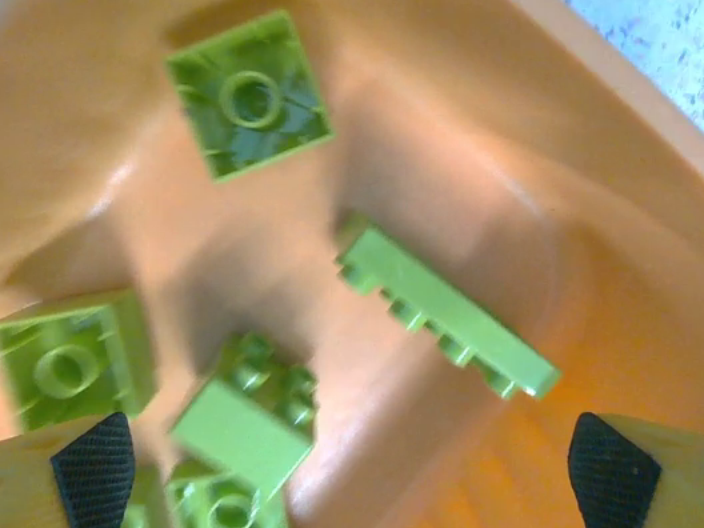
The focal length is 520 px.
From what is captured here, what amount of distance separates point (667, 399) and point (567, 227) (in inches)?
2.07

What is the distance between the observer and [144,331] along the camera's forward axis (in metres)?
0.153

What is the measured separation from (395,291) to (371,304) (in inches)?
1.36

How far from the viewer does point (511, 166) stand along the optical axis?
0.481ft

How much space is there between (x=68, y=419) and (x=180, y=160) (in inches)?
2.98

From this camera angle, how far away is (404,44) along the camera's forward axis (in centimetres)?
12.9

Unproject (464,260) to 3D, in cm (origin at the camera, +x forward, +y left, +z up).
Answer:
(15.6, -3.4, 0.1)

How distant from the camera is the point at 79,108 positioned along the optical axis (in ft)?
0.419

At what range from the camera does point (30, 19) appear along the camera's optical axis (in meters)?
0.090

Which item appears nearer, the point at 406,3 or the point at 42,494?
the point at 42,494

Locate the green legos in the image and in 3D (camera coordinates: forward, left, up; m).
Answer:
(248, 96), at (0.123, 0.025, 0.040)

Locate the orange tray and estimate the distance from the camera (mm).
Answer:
[635, 150], 98 mm

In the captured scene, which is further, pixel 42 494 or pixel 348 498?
pixel 348 498

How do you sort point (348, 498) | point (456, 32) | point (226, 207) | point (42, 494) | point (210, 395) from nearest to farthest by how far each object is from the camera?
point (42, 494)
point (456, 32)
point (210, 395)
point (226, 207)
point (348, 498)

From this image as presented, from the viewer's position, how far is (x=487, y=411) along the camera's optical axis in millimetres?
162

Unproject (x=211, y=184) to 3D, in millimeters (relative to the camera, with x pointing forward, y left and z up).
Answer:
(147, 40, 23)

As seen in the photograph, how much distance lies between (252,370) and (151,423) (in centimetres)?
5.1

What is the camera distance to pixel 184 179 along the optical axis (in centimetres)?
14.6

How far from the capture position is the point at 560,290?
155 millimetres
